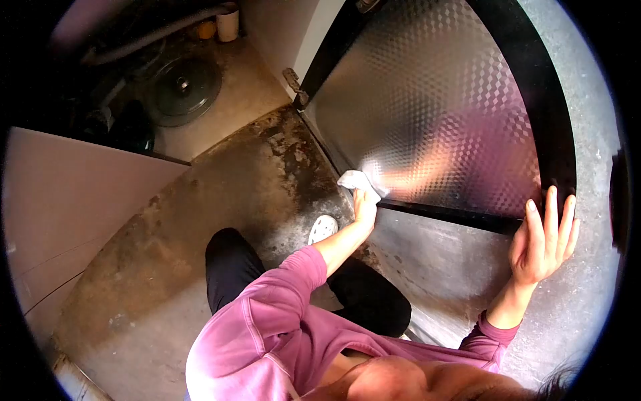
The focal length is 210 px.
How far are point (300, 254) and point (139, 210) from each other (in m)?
0.689

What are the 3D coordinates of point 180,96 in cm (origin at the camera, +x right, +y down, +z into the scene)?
(-41.2, -32.5, 47.4)

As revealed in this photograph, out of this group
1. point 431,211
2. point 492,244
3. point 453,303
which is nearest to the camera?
point 492,244

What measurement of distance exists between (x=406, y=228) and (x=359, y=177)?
0.185 meters

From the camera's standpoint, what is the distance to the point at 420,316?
73.1cm

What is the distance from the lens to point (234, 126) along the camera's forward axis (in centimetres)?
54.8

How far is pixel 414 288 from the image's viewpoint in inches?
24.81

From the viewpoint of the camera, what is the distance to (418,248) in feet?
1.616

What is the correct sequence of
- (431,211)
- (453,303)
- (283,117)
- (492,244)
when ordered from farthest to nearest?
(283,117) → (453,303) → (431,211) → (492,244)

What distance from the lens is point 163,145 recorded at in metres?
0.484

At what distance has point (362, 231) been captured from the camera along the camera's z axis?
0.465 metres

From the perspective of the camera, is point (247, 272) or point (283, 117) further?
point (283, 117)

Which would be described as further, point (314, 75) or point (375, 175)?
point (375, 175)

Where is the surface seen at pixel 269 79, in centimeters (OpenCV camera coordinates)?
(-13.9, -38.5, 55.3)

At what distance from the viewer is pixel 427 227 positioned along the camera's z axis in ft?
1.368

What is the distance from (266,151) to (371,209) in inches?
16.84

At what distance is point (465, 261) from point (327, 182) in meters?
0.558

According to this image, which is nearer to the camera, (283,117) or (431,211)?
(431,211)

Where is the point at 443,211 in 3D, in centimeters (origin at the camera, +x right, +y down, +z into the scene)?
(23.4, 1.9, 31.3)

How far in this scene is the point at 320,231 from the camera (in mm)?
724

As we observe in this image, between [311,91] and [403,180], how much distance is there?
0.338 metres

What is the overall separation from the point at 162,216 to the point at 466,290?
0.986 metres

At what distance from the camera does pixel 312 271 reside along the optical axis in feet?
1.227
